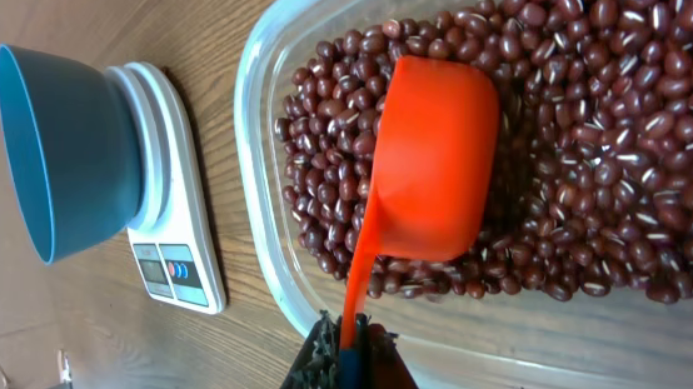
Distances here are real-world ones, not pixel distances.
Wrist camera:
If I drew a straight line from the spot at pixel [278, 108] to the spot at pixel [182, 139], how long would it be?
roughly 199 mm

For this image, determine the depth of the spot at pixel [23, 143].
roughly 373 mm

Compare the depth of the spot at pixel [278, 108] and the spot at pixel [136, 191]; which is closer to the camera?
the spot at pixel [278, 108]

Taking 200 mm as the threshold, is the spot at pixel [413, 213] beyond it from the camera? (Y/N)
N

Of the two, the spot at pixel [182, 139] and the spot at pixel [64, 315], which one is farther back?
the spot at pixel [64, 315]

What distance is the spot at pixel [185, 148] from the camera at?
roughly 321 mm

